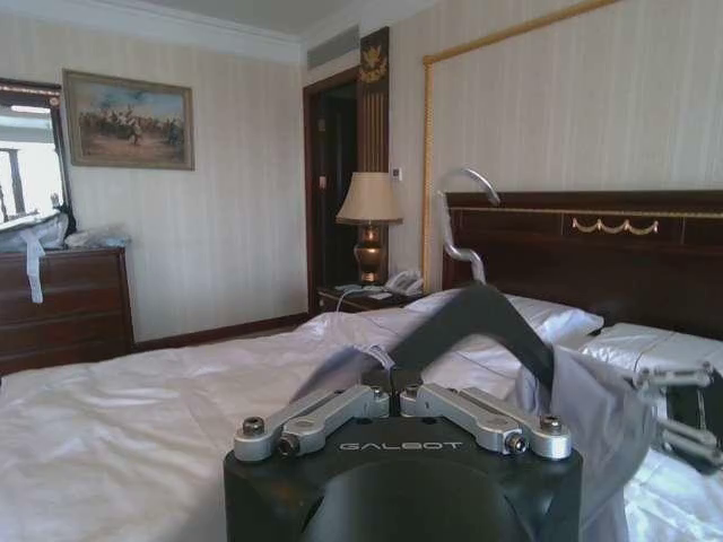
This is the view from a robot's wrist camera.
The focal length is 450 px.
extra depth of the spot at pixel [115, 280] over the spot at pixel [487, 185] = 0.4m.
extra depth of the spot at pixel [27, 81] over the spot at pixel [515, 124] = 0.5m.
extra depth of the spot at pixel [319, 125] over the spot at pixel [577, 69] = 1.9m.
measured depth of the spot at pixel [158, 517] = 0.8m.
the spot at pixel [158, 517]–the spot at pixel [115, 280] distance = 2.4m.
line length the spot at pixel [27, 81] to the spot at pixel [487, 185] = 2.9m.
